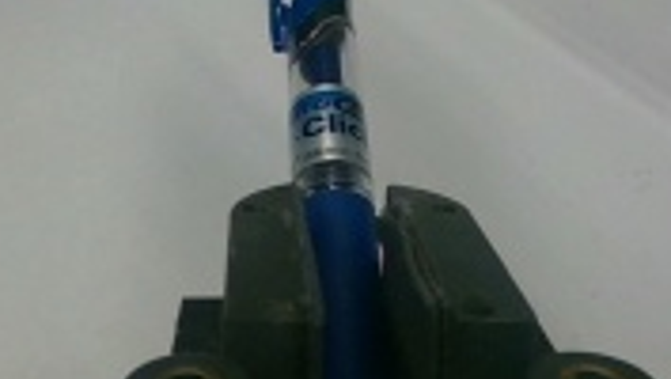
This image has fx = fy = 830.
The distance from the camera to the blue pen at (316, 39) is twelve centimetres.
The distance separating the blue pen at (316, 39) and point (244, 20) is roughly twelve centimetres.
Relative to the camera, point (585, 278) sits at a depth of eighteen centimetres.
